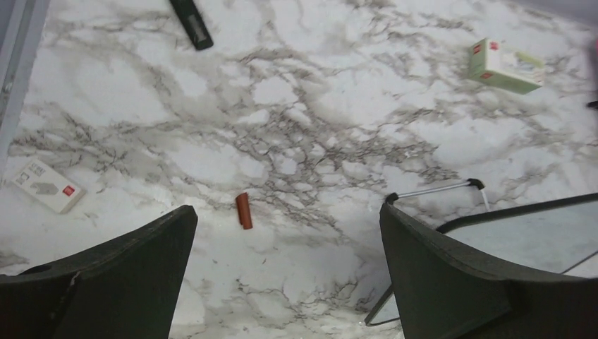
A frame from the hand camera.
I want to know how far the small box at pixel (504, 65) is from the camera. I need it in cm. The small box at pixel (504, 65) sits about 45.7 cm away.
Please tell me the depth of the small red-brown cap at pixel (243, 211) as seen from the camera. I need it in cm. Roughly 35.2 cm from the viewpoint.
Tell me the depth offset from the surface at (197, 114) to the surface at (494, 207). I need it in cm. Close to 8.7 cm.
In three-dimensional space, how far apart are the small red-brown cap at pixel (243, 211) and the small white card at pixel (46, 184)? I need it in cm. Around 19.7 cm.
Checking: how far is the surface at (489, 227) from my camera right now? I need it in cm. Close to 22.0 cm.
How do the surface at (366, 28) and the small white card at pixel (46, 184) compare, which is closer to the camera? Pretty sure it's the small white card at pixel (46, 184).
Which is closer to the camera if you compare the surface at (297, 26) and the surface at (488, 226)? Looks like the surface at (488, 226).
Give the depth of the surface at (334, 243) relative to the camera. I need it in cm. Maybe 38.0 cm.
